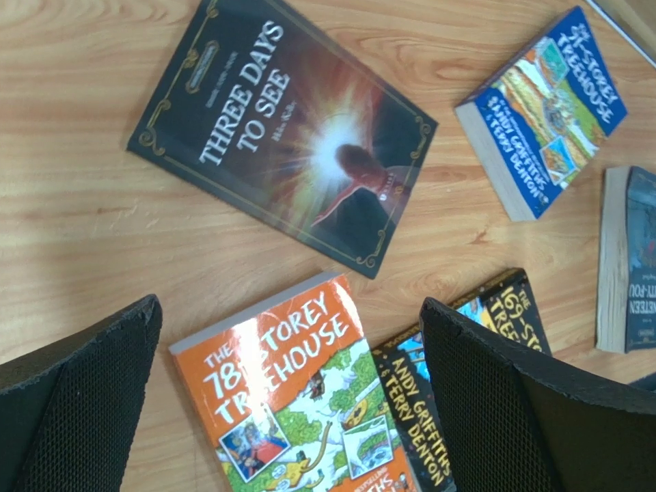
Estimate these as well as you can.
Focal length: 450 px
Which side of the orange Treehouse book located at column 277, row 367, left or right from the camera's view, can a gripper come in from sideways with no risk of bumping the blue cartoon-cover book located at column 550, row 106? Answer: left
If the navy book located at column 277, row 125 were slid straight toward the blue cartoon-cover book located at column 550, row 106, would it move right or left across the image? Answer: right
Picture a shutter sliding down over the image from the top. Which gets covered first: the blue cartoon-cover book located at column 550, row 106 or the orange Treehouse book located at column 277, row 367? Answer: the blue cartoon-cover book
